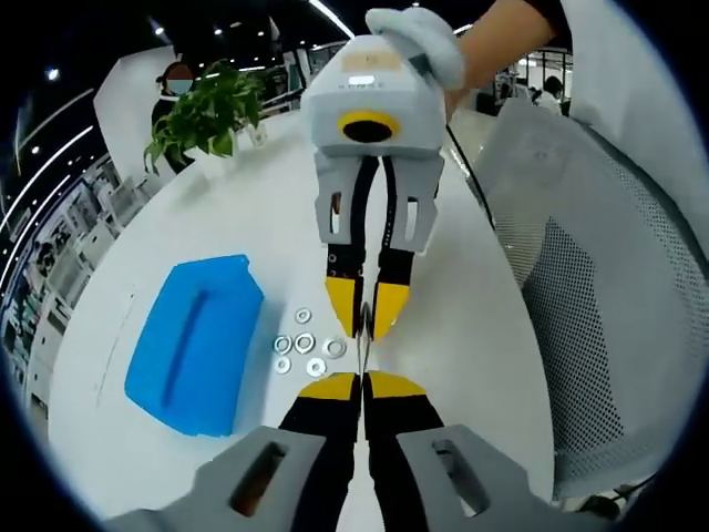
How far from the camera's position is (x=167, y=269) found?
0.307m

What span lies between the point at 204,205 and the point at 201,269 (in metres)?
0.338

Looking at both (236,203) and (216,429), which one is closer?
(216,429)

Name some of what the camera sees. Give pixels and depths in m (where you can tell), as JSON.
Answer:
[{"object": "grey mesh chair", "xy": [587, 321]}, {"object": "tweezers", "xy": [362, 345], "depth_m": 0.182}, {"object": "potted plant", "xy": [205, 111], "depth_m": 0.367}]

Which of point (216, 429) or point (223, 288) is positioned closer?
point (216, 429)

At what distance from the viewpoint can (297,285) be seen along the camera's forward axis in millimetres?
238

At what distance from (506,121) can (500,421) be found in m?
0.361

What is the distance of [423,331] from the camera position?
0.181m

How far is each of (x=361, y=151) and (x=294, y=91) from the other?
6.307 ft

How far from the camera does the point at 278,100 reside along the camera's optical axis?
147.1 cm

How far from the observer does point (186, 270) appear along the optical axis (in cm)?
21.8

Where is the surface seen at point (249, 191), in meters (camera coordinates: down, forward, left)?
(-0.161, 0.436, 0.230)

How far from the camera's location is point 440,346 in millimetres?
170

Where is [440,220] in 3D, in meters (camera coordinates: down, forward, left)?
(-0.058, 0.272, -0.100)

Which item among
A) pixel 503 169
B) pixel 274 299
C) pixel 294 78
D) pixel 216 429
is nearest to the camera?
pixel 216 429

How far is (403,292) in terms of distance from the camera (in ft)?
0.482

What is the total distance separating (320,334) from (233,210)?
0.331 metres

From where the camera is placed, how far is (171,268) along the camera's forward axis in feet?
1.008
